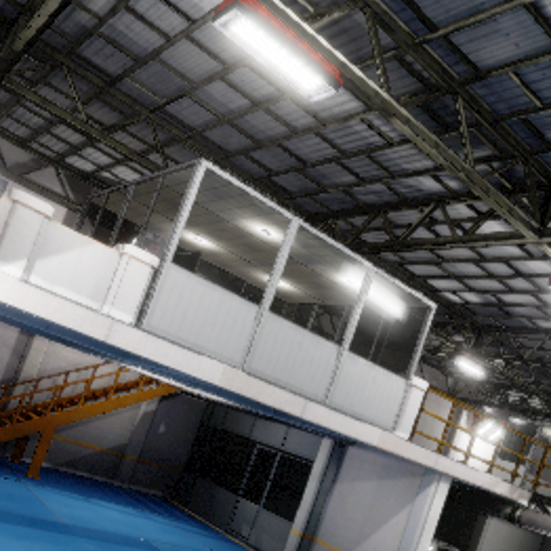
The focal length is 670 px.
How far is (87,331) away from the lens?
35.3ft

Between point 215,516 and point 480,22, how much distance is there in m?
17.1

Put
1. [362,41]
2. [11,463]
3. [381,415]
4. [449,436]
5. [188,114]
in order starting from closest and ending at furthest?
[362,41] < [381,415] < [188,114] < [11,463] < [449,436]

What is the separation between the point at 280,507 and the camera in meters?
24.8

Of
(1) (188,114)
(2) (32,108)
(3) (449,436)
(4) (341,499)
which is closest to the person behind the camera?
(1) (188,114)

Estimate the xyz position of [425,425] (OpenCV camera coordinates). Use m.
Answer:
(7.23, 7.24, 30.95)

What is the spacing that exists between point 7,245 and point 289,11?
4.99m

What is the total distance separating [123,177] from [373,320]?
10.8 metres

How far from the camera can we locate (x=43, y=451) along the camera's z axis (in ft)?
63.5

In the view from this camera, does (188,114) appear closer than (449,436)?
Yes

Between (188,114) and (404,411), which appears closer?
(404,411)

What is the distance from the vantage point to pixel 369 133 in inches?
523

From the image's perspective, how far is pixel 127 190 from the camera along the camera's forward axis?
15.1 meters

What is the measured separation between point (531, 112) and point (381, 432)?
679 centimetres

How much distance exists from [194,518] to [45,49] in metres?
13.7

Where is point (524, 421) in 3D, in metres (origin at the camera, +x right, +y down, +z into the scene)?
(9.62, 5.62, 24.51)

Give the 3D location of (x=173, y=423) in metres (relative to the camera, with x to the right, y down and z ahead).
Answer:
(-3.66, 5.51, 24.39)

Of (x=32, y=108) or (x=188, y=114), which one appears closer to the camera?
(x=188, y=114)

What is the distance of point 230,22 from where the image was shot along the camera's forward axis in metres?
8.92

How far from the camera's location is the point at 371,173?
14.8 m

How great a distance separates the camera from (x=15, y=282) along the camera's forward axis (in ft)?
33.8

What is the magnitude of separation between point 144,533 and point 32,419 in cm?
520

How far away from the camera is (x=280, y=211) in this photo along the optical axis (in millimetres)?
12678
